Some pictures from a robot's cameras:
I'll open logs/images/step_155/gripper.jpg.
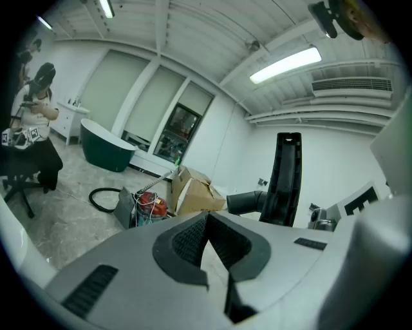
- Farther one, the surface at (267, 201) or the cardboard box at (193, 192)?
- The cardboard box at (193, 192) sits farther back.
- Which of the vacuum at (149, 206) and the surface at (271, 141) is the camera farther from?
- The more distant is the surface at (271, 141).
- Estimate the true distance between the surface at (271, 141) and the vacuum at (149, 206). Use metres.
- Estimated: 2.74 m.
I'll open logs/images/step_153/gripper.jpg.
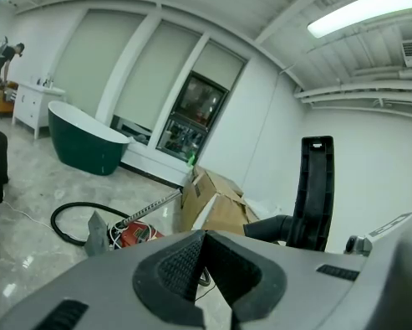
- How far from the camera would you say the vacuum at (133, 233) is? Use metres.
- About 0.53 m from the camera.
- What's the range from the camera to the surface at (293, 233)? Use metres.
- The surface at (293, 233) sits about 0.14 m away.
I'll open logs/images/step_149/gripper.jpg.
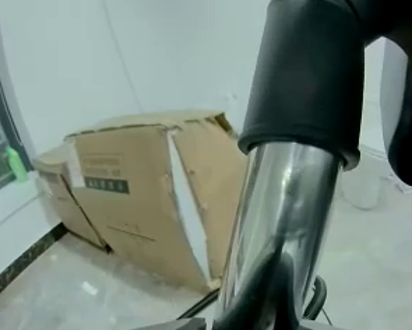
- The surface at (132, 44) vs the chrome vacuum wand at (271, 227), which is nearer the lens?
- The chrome vacuum wand at (271, 227) is closest.
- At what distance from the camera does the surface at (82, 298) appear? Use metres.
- The surface at (82, 298) sits about 0.82 m away.
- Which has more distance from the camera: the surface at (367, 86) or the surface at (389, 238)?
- The surface at (367, 86) is farther.
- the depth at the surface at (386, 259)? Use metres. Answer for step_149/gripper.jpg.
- The depth is 0.72 m.
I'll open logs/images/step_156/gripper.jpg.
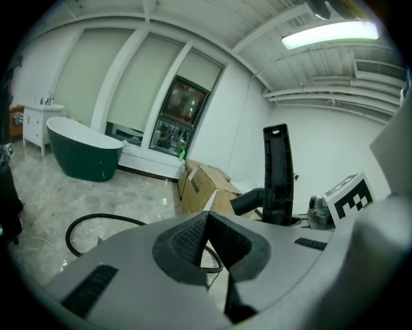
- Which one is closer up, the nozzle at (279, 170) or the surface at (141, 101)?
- The nozzle at (279, 170), I think.
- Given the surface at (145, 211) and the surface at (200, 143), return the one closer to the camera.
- The surface at (145, 211) is nearer the lens.
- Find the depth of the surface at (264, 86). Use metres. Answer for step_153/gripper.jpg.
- About 1.86 m.
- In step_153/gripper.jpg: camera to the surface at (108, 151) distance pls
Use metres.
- 1.31 m.
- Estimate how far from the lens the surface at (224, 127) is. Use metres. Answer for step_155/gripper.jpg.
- The camera is 2.52 m from the surface at (224, 127).
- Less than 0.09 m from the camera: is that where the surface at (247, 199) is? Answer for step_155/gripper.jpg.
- Nope.
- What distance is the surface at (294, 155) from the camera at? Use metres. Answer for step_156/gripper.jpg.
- Somewhere near 1.48 m.
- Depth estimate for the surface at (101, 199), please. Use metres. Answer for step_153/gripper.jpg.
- About 1.06 m.
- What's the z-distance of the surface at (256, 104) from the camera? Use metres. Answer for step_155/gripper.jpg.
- That's 2.25 m.
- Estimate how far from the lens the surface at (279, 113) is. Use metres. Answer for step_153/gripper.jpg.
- Roughly 2.02 m.
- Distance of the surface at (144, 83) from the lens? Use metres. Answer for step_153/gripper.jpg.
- It's 1.69 m away.
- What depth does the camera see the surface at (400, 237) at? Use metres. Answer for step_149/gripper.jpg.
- Approximately 0.82 m.
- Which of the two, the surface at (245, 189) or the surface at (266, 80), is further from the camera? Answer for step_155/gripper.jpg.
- That's the surface at (245, 189).
